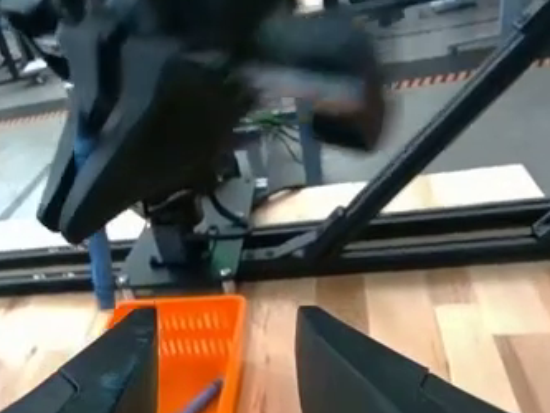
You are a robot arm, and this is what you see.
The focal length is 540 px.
In this picture, how far from the camera is point x=322, y=242? I need it in millimetres.
508
the camera and point x=469, y=144 less than 1700mm apart? (Y/N)
N.
Find the depth of point x=212, y=131. I need it in millimetres.
213
More than 2000mm between the camera and point x=7, y=190? (Y/N)
Y.
